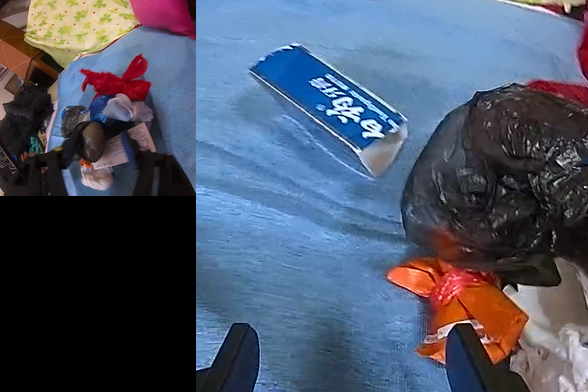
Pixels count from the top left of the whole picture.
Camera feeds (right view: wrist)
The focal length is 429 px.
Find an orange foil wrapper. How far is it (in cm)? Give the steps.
Location: (462, 303)
Opposite edges: (437, 362), (465, 270)
Size in pixels = √((465 − 437)² + (362 − 270)²) = 96 px
Actual size ≈ 4.4 cm
Depth = focal length × actual size / size in pixels = 429 × 4.4 / 96 = 19.7 cm
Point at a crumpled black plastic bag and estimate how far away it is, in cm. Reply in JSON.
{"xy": [518, 181], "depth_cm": 16.3}
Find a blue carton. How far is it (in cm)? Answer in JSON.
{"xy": [329, 109], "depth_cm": 22.9}
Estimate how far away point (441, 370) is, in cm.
18.3
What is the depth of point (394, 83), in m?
0.337
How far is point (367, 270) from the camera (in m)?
0.218
